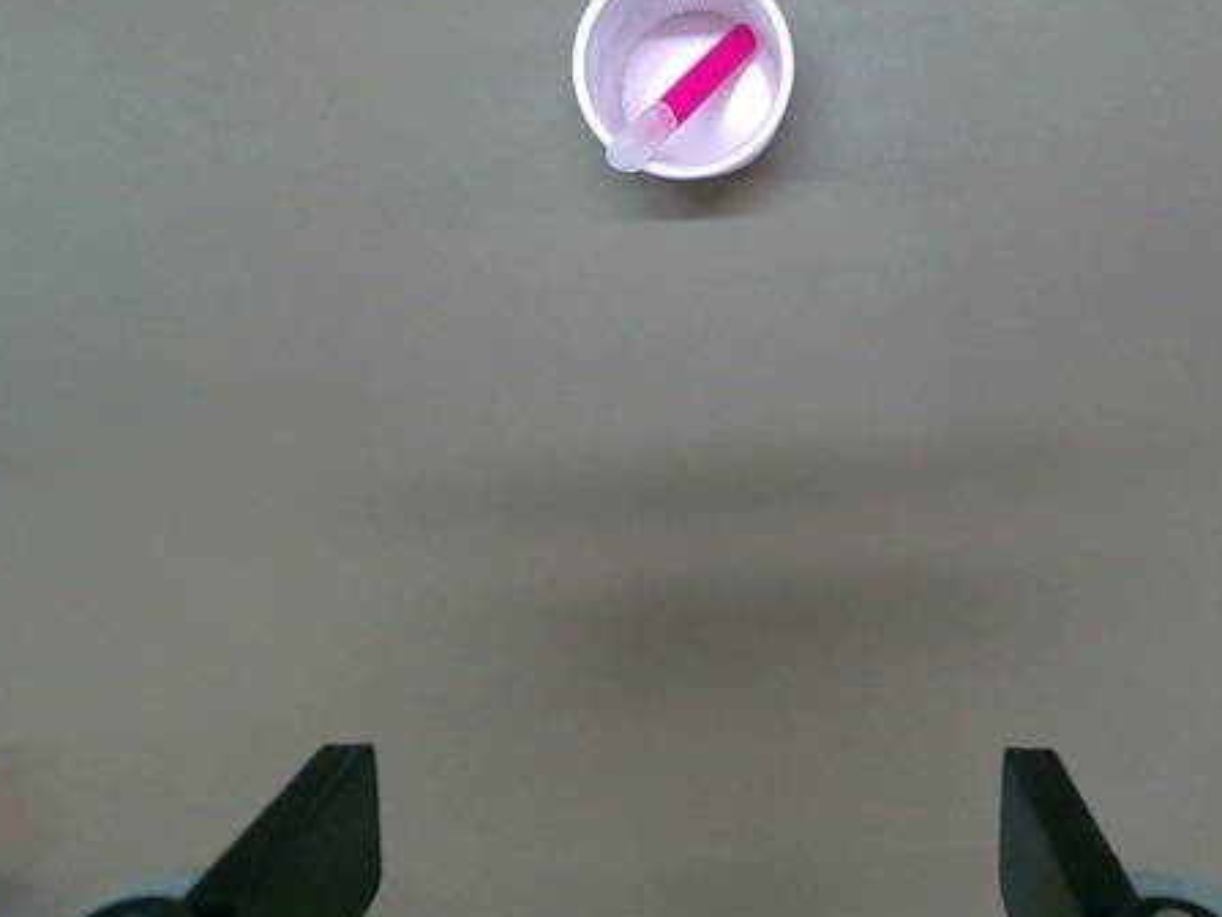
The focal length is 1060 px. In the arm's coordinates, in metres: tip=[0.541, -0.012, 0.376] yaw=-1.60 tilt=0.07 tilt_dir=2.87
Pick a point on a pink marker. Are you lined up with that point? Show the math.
Pink marker: at (647, 135)
Going straight down, the gripper lands at: (754, 377)
Offset right in the image: about -0.038 m
Offset up in the image: about 0.115 m
Image right, in the arm's axes = (cos(yaw), sin(yaw)) = (cos(-1.60), sin(-1.60)) = (-0.029, -1.000)
Image up, in the arm's axes = (-sin(yaw), cos(yaw)) = (1.000, -0.029)
Move = offset right * image right + offset up * image up = -0.038 * (-0.029, -1.000) + 0.115 * (1.000, -0.029) = (0.116, 0.035) m
New position = tip + move = (0.541, -0.012) + (0.116, 0.035) = (0.657, 0.023) m
Length of the move = sqrt(0.116^2 + 0.035^2) = 0.121 m
Lined up (within 0.02 m)? 0.121 >= 0.02, so no
